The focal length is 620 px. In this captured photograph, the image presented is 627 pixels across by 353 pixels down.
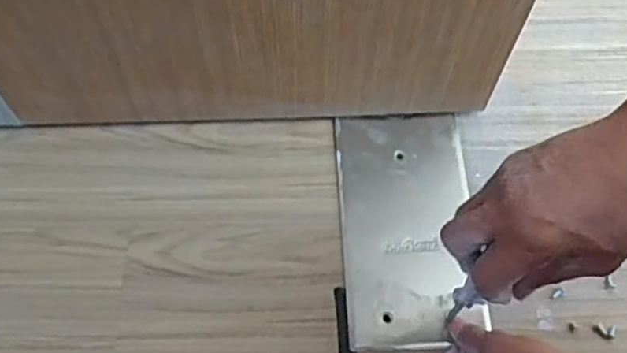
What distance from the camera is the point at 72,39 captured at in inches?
20.88

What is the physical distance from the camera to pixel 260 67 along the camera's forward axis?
1.892ft

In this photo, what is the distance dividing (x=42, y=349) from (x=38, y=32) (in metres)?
0.28

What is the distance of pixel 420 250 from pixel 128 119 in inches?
12.73

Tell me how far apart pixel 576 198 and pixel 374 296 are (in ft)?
0.88

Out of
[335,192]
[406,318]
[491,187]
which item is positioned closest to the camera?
[491,187]

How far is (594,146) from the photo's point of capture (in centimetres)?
35.7

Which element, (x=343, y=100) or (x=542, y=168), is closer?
(x=542, y=168)

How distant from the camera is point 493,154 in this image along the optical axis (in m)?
0.65

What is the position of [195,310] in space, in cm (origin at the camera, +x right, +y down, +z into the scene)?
(-10.8, 12.4, 57.3)

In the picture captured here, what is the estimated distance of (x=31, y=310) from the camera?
570 mm

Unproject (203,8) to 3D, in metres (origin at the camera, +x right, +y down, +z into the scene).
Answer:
(-0.090, -0.137, 0.506)

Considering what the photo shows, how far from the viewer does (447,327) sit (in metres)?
0.56

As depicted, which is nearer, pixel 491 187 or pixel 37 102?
pixel 491 187

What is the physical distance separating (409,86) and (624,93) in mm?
247

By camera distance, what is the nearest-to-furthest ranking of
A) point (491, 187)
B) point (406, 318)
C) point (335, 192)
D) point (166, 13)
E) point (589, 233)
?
point (589, 233), point (491, 187), point (166, 13), point (406, 318), point (335, 192)

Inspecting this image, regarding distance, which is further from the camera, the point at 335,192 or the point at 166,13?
the point at 335,192

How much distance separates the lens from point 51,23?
0.51 metres

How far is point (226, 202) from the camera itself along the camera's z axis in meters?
0.62

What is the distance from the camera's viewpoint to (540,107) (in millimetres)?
669

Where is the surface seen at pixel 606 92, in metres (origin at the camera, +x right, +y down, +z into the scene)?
(0.313, -0.090, 0.679)

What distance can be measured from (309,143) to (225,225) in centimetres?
12.4

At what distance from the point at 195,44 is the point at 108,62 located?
0.281 ft
